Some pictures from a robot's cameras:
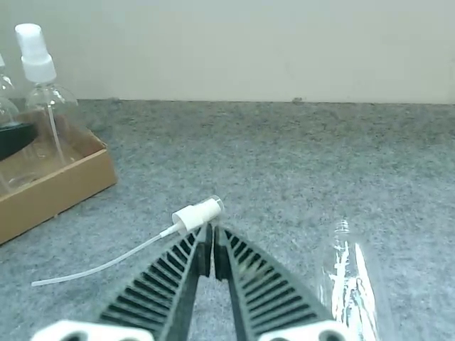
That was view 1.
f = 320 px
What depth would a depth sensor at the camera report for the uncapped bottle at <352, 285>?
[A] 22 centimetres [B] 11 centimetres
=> [A]
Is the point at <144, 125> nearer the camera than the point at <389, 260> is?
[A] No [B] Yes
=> [A]
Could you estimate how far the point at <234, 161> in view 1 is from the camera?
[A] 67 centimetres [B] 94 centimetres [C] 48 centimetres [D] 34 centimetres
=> [D]
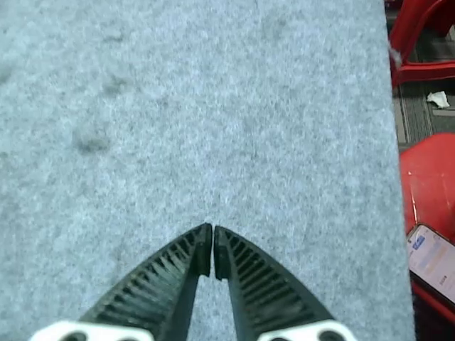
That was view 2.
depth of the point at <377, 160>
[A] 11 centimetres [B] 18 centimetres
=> [B]
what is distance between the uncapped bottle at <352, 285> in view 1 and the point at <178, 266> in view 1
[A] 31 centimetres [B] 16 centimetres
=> [B]
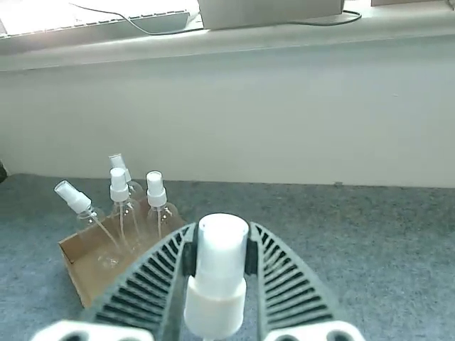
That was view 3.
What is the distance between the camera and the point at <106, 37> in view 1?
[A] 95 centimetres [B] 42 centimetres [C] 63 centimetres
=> [B]
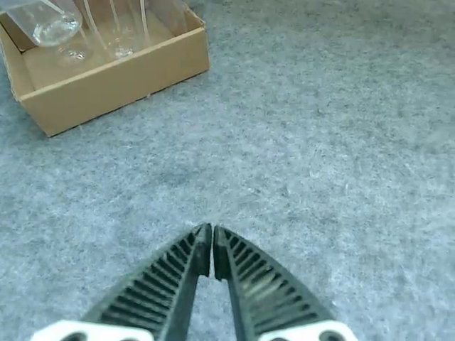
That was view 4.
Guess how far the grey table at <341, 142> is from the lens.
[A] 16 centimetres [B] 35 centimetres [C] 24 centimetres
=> [C]
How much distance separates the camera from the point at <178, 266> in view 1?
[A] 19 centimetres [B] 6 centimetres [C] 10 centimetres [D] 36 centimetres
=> [C]
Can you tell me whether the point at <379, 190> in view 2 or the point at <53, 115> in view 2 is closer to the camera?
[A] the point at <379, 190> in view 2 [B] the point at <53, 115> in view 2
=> [A]
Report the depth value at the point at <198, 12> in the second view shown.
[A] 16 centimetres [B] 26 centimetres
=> [B]
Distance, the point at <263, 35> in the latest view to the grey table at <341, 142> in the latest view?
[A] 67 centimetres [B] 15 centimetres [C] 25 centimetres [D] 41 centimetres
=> [B]
